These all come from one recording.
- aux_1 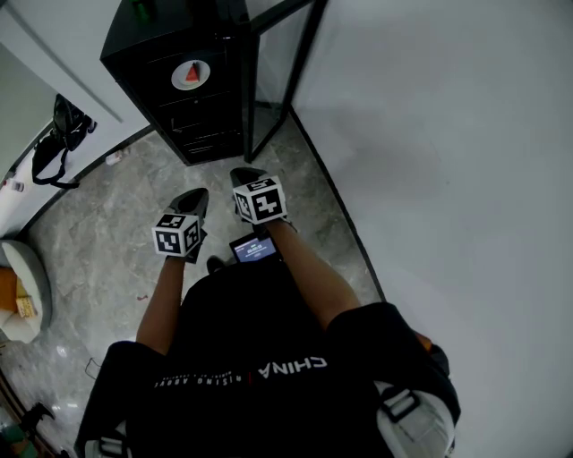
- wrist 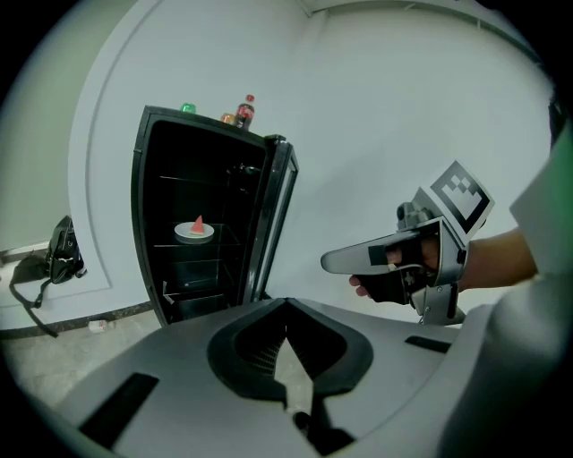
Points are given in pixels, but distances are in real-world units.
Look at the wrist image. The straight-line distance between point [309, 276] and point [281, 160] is 73 centimetres.
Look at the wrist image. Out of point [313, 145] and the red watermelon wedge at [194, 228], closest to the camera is the red watermelon wedge at [194, 228].
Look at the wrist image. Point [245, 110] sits 37 centimetres from the camera.
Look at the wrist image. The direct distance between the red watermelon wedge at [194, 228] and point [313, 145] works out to 78 centimetres.
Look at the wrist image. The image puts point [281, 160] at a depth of 40 centimetres.
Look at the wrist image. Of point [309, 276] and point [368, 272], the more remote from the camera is point [309, 276].
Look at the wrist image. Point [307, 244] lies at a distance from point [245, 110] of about 75 centimetres.
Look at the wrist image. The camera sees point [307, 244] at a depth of 85 centimetres.
